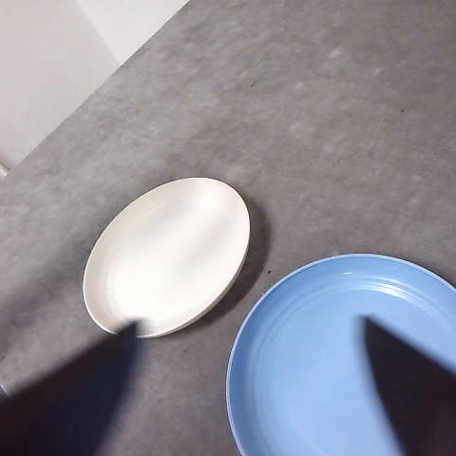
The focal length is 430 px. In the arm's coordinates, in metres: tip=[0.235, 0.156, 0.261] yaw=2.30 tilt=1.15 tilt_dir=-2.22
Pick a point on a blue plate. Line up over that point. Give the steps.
Blue plate: at (302, 394)
Spot straight below the gripper: below the image
Offset right in the image ≈ -0.051 m
Offset up in the image ≈ 0.069 m
Image right, in the arm's axes = (cos(yaw), sin(yaw)) = (cos(2.30), sin(2.30)) = (-0.666, 0.746)
Image up, in the arm's axes = (-sin(yaw), cos(yaw)) = (-0.746, -0.666)
Move = offset right × image right + offset up × image up = -0.051 × (-0.666, 0.746) + 0.069 × (-0.746, -0.666) = (-0.018, -0.084) m
New position = tip + move = (0.235, 0.156) + (-0.018, -0.084) = (0.217, 0.072) m
Distance to move = √((-0.018)² + (-0.084)²) = 0.086 m
Lined up before moving (within 0.02 m)? 0.086 ≥ 0.02, so no
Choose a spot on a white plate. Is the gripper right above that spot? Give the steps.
White plate: at (167, 258)
Spot straight below the gripper: below the image
Offset right in the image ≈ -0.188 m
Offset up in the image ≈ 0.231 m
Image right, in the arm's axes = (cos(yaw), sin(yaw)) = (cos(2.30), sin(2.30)) = (-0.666, 0.746)
Image up, in the arm's axes = (-sin(yaw), cos(yaw)) = (-0.746, -0.666)
Move = offset right × image right + offset up × image up = -0.188 × (-0.666, 0.746) + 0.231 × (-0.746, -0.666) = (-0.047, -0.294) m
New position = tip + move = (0.235, 0.156) + (-0.047, -0.294) = (0.188, -0.138) m
Distance to move = √((-0.047)² + (-0.294)²) = 0.298 m
Lined up (within 0.02 m)? 0.298 ≥ 0.02, so no
